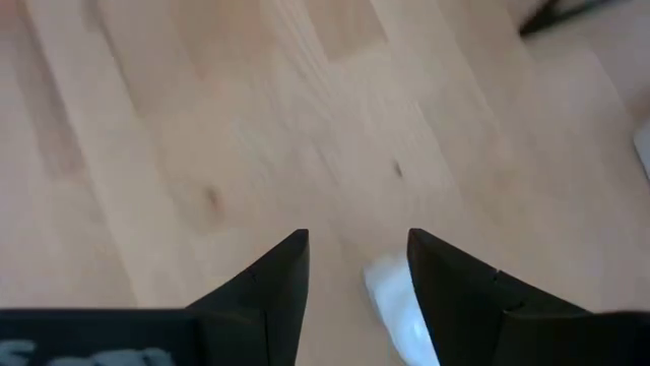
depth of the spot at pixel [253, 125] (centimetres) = 23.1
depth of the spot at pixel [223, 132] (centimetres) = 23.1
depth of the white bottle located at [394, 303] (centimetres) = 22.1
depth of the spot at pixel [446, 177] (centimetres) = 23.0
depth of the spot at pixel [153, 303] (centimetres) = 21.9
